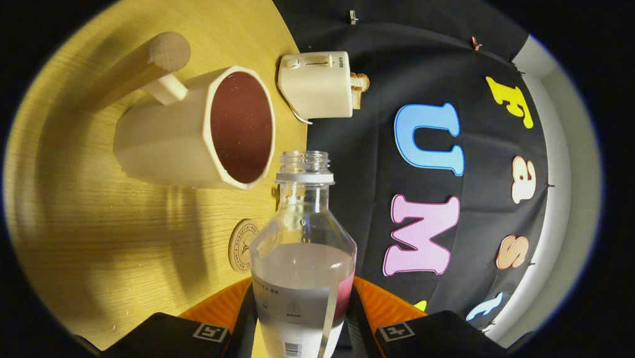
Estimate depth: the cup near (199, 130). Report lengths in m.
around 0.073 m
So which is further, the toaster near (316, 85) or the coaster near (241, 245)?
the toaster
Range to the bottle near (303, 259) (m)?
around 0.089 m
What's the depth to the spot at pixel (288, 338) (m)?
around 0.085 m
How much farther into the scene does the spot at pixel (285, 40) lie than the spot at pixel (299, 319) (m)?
around 0.385 m
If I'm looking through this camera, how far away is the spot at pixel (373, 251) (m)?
around 0.707 m
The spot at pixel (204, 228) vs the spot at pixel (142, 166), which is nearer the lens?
the spot at pixel (142, 166)
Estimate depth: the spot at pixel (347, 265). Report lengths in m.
around 0.094 m
